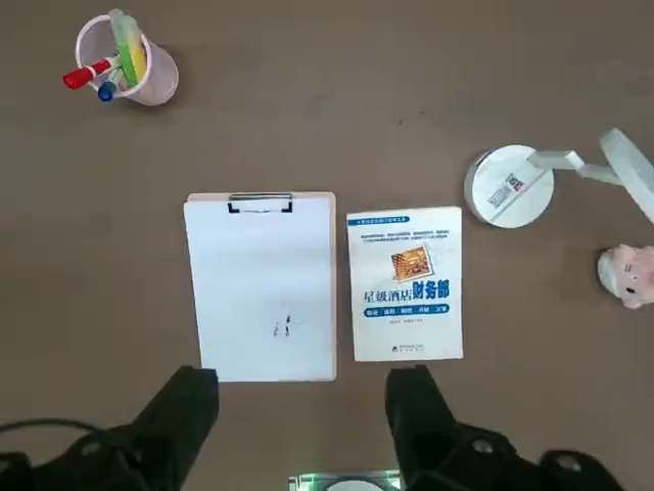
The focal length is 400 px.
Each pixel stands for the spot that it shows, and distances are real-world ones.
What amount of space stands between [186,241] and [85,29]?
296 mm

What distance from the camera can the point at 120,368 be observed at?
65.2 centimetres

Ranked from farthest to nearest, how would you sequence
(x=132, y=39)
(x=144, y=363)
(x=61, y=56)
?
(x=144, y=363), (x=61, y=56), (x=132, y=39)

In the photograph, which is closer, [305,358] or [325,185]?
[325,185]

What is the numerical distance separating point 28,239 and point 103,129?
8.43 inches

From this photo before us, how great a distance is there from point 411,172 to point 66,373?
650mm

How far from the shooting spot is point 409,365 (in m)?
0.642

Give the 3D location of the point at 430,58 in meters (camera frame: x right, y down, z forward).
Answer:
(0.142, -0.269, 0.554)

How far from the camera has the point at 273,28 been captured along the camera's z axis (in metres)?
0.546

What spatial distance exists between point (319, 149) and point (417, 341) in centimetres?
33.4

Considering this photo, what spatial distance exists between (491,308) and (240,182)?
438 millimetres

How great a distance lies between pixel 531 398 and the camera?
2.180 ft

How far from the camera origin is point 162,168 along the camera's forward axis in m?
0.586

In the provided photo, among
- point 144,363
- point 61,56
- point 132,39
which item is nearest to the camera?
point 132,39

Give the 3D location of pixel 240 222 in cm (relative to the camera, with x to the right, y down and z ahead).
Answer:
(-13.5, -4.1, 59.5)

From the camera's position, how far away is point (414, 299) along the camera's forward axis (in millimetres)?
613

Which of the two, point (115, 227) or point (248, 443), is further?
point (248, 443)

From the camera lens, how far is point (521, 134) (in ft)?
1.887

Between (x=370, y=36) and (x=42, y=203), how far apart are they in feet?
1.791

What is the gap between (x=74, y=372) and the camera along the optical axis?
0.654m

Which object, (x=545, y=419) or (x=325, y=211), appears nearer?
(x=325, y=211)

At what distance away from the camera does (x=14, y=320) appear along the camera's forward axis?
0.635 m

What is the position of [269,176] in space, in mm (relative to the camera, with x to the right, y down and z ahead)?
(-91, -109, 588)
